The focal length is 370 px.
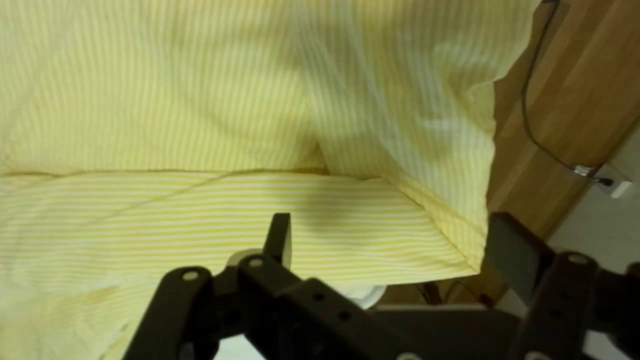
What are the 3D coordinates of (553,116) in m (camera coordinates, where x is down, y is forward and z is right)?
(-0.234, 1.312, 0.827)

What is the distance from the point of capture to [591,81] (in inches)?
48.47

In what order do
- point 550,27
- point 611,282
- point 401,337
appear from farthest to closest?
point 550,27 > point 611,282 > point 401,337

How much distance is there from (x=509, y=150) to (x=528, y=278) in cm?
142.2

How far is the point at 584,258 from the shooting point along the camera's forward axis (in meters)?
0.116

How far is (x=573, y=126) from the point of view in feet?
4.378

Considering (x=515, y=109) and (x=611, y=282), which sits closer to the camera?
(x=611, y=282)

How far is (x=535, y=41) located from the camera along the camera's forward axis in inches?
45.67

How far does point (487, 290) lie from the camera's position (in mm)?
1888

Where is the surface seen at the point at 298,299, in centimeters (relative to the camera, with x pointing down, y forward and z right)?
(2.9, 9.1, -0.6)

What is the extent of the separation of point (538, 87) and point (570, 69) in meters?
0.103

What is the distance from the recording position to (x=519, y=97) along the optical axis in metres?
1.269

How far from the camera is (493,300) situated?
193.4cm

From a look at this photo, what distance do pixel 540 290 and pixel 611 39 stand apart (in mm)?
1431

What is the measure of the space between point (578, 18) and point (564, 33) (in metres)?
0.052

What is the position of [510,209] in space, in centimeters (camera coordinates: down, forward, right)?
(11.8, 156.8, 80.4)

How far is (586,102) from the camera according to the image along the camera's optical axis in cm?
127.7

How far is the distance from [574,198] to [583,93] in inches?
19.61

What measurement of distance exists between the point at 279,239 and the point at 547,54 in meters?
1.356

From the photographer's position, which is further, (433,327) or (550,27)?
(550,27)

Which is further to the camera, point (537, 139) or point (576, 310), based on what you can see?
point (537, 139)

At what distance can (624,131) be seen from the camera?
1.345 m

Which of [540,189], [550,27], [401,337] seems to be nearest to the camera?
[401,337]
